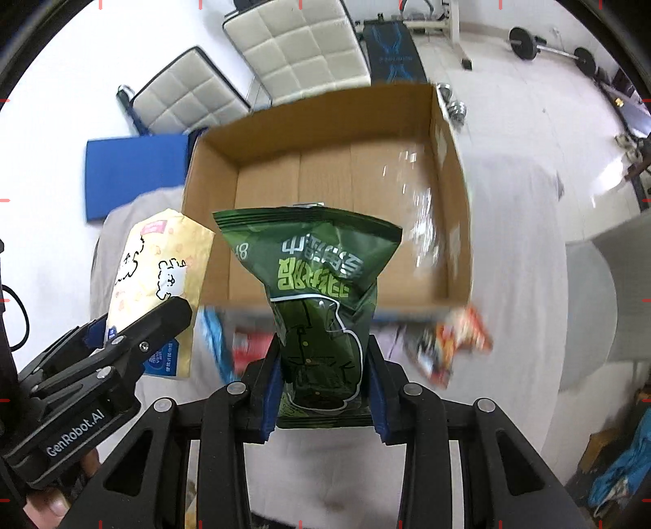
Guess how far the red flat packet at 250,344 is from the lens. Approximately 13.3 inches.
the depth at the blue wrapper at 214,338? 14.3 inches or so.
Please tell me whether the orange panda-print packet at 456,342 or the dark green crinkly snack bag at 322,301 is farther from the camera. It would be the orange panda-print packet.
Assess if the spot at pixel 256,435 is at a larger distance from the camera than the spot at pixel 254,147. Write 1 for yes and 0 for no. 0
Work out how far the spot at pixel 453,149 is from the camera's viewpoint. I'd say 7.8 inches.
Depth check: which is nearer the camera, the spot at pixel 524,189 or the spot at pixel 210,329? The spot at pixel 524,189 is in front.
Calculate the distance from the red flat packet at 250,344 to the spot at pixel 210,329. I'd say 3.4 inches.
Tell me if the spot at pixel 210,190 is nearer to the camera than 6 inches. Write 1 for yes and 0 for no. 0
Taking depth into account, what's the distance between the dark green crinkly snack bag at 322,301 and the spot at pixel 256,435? The distance is about 2.0 inches.
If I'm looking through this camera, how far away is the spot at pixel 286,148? 13.7 inches or so.
